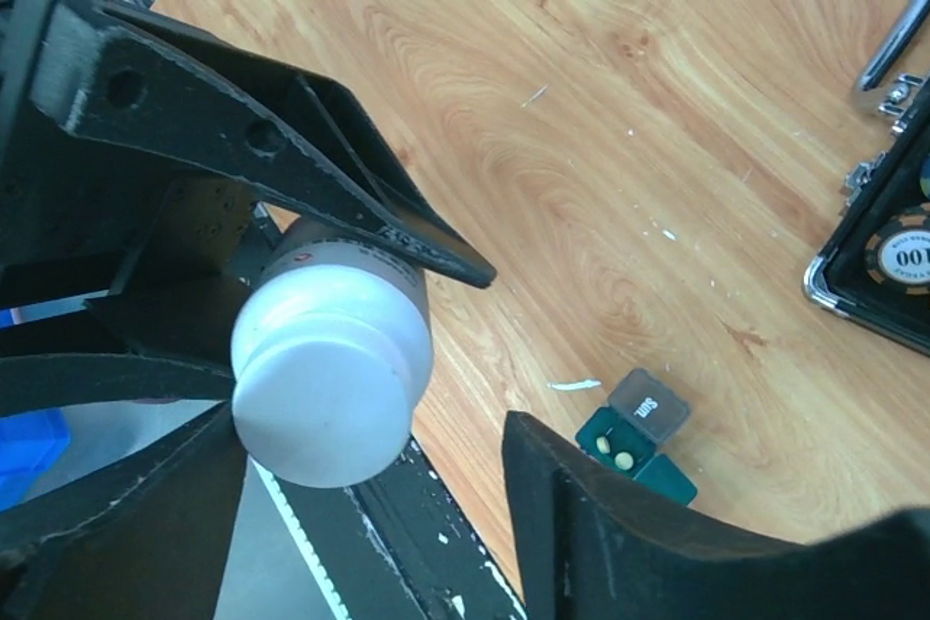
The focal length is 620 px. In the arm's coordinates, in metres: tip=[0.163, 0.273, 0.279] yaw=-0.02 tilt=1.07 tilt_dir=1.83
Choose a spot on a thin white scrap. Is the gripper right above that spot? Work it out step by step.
Thin white scrap: at (590, 383)
Spot straight below the gripper: (373, 419)
Error right in the picture ~ 0.001 m
Error up in the picture ~ 0.022 m
Picture right, in the arm's axes = (cos(yaw), sin(yaw)) = (cos(-0.02), sin(-0.02)) = (1.000, -0.020)
Picture up, in the arm's axes = (-sin(yaw), cos(yaw)) = (0.020, 1.000)
Move = error right * picture right + error up * picture up = 0.001 * (1.000, -0.020) + 0.022 * (0.020, 1.000) = (0.001, 0.022) m
New position = tip + move = (0.163, 0.273) + (0.001, 0.022) = (0.164, 0.295) m
Distance to move = sqrt(0.001**2 + 0.022**2) = 0.022 m
Lined up (within 0.02 m)? 0.022 >= 0.02, so no
